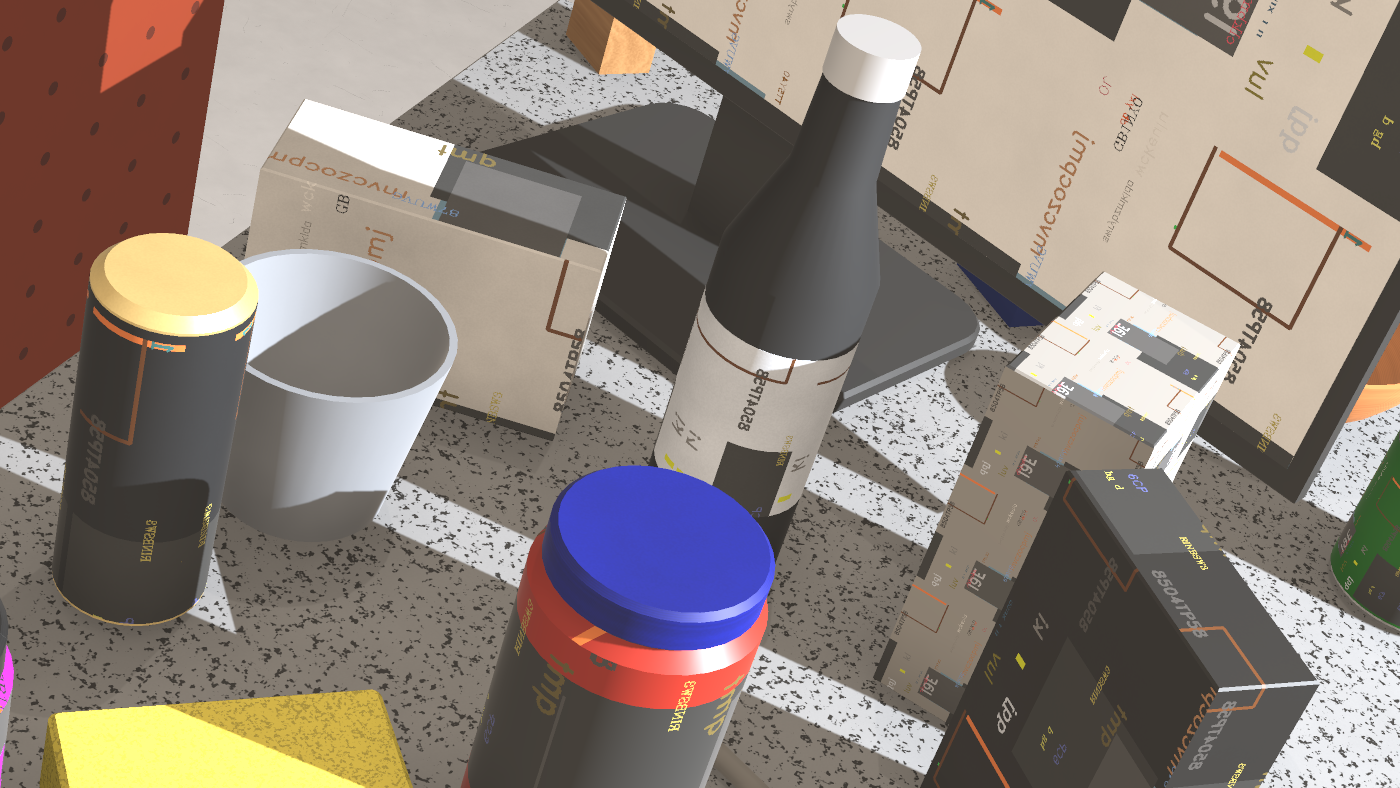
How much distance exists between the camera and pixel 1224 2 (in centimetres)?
84.4

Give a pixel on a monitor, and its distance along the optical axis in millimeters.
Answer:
[1052,182], 920 millimeters

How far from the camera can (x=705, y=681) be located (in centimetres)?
65.6

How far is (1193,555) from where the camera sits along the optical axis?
69.7 cm

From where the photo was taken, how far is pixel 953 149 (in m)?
0.949

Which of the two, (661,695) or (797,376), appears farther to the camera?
(797,376)

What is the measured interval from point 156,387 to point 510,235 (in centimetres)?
20.0

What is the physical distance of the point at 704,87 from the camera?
1203mm

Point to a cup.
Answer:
[331,349]

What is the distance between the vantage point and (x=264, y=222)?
0.885 m

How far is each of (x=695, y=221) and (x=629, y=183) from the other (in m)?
0.039

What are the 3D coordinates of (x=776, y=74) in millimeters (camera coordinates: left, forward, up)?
(-34, 1003, 141)

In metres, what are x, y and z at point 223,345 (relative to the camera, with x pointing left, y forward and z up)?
(0.151, 0.717, 0.015)

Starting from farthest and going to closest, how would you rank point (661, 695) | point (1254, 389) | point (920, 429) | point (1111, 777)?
point (920, 429) > point (1254, 389) > point (1111, 777) > point (661, 695)

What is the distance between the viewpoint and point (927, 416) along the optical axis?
1.013 metres

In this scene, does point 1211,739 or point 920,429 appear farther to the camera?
point 920,429

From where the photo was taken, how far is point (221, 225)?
8.163 ft

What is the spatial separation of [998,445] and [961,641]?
3.35 inches

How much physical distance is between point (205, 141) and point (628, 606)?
6.819 feet
